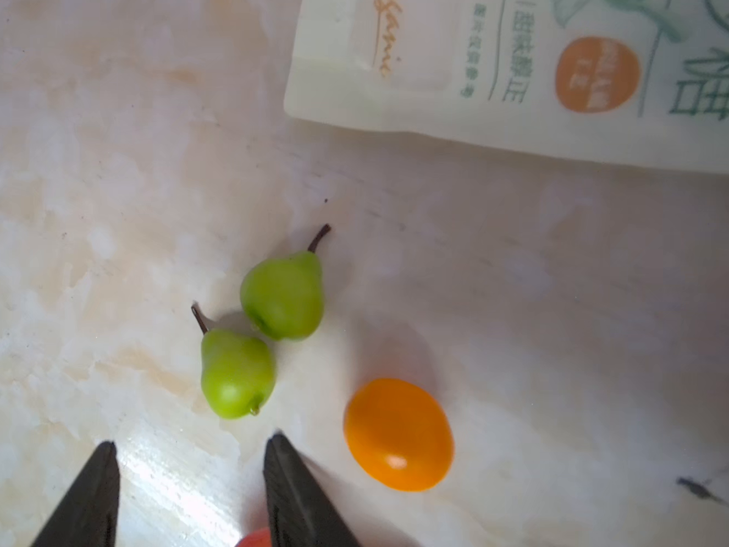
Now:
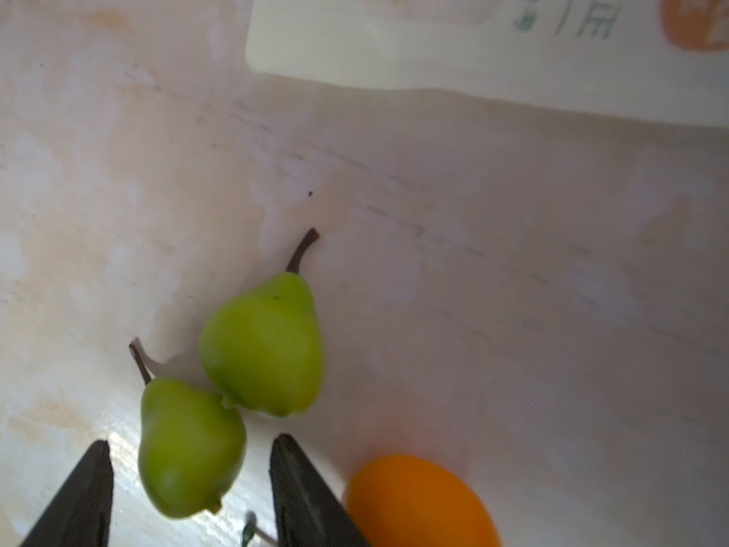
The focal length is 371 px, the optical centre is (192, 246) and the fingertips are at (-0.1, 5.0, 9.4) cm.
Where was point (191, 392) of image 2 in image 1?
[237, 336]
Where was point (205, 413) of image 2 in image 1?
[247, 349]
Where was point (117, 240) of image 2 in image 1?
[184, 231]
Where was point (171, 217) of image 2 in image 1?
[225, 215]
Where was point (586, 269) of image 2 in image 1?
[516, 254]
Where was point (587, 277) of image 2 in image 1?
[517, 260]
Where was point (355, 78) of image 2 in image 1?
[357, 123]
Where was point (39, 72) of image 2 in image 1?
[130, 111]
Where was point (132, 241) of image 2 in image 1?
[196, 232]
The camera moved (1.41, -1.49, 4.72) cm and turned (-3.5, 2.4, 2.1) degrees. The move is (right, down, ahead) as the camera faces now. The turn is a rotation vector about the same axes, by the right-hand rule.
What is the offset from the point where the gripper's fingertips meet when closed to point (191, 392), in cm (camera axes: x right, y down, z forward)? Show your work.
In image 1: (237, 336)
Lens distortion: small
With the camera's turn undone = (237, 336) rotated by (3.5, -2.4, -2.1) degrees = (224, 311)
Disparity in y = 311 − 392 = -81 px
Pixels from centre = 311 − 246 = 65 px
Depth = (focal length × move down − pixels from centre × move ahead) ÷ disparity = (371 × (-1.49) − 65 × 4.72) ÷ (-81) = (-552.79 − 306.8) ÷ (-81) = -859.59 ÷ (-81) = 10.6 cm
Right of the camera ≈ 0.0 cm
Down from the camera ≈ 3.9 cm
From the fingertips = (right, down, depth) − fingertips = (0.0, 3.9, 10.6) − (-0.1, 5.0, 9.4) = (0.1, -1.1, 1.2) cm
Between the fingers? no
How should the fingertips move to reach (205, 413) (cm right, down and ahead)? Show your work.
In image 1: (247, 349)
Lens distortion: small
With the camera's turn undone = (247, 349) rotated by (3.5, -2.4, -2.1) degrees = (234, 323)
Disparity in y = 323 − 413 = -90 px
Pixels from centre = 323 − 246 = 77 px
Depth = (focal length × move down − pixels from centre × move ahead) ÷ disparity = (371 × (-1.49) − 77 × 4.72) ÷ (-90) = (-552.79 − 363.44) ÷ (-90) = -916.23 ÷ (-90) = 10.2 cm
Right of the camera ≈ 0.4 cm
Down from the camera ≈ 4.3 cm
From the fingertips = (right, down, depth) − fingertips = (0.4, 4.3, 10.2) − (-0.1, 5.0, 9.4) = (0.5, -0.7, 0.8) cm
Between the fingers? maybe
